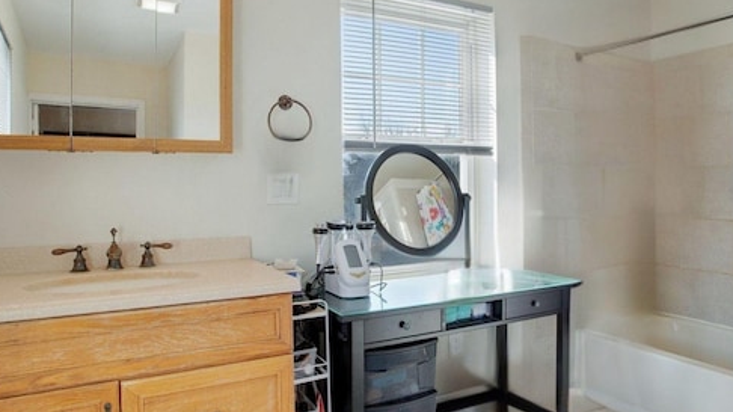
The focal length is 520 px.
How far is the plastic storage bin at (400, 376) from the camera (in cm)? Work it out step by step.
Edge pixels: (364, 372), (435, 372)
Physical size ≈ 26.2 cm
Size in the image = 435 - 364 = 71 px
Distance = focal length · physical size / size in the image = 520 · 26.2 / 71 = 191.9 cm
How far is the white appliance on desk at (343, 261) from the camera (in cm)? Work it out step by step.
Edge pixels: (343, 222), (344, 299)
Physical size ≈ 28.2 cm
Size in the image = √((344 - 343)² + (299 - 222)²) = 77 px
Distance = focal length · physical size / size in the image = 520 · 28.2 / 77 = 190.4 cm
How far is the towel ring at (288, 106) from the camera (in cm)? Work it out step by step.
Edge pixels: (288, 94), (288, 143)
Physical size ≈ 19.6 cm
Size in the image = 143 - 94 = 49 px
Distance = focal length · physical size / size in the image = 520 · 19.6 / 49 = 208.0 cm
